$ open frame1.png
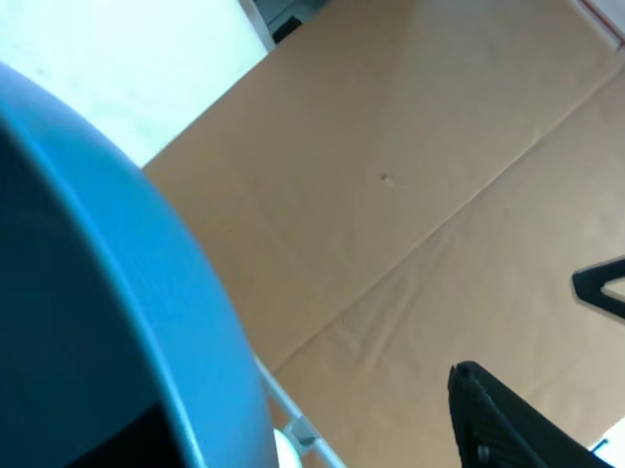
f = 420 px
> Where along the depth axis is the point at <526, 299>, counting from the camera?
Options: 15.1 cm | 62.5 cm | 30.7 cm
62.5 cm
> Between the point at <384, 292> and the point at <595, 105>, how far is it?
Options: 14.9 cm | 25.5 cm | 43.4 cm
43.4 cm
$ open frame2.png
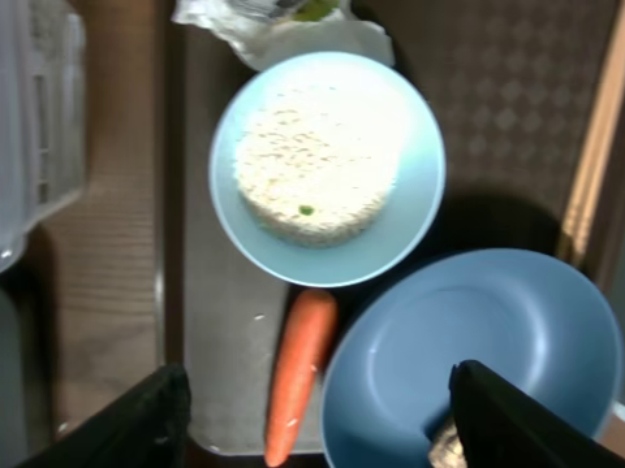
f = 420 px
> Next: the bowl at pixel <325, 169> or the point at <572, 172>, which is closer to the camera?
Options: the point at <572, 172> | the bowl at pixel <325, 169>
the bowl at pixel <325, 169>
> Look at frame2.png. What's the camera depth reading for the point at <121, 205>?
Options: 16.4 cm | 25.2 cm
25.2 cm
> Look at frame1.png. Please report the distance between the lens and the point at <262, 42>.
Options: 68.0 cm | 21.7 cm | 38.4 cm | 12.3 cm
68.0 cm
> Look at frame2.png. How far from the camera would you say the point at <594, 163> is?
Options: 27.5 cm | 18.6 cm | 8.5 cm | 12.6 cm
27.5 cm
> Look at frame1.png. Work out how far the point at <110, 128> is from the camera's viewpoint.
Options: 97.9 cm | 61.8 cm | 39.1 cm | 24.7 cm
61.8 cm
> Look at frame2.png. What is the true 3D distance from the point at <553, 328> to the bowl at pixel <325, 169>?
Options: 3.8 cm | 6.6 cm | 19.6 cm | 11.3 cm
19.6 cm
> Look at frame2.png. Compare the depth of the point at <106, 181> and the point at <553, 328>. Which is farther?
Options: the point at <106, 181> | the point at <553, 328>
the point at <553, 328>
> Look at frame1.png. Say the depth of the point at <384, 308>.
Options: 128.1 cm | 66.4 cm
66.4 cm
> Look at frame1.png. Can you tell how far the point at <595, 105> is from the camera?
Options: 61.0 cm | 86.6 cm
61.0 cm
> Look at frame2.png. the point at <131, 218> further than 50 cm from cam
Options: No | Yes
No
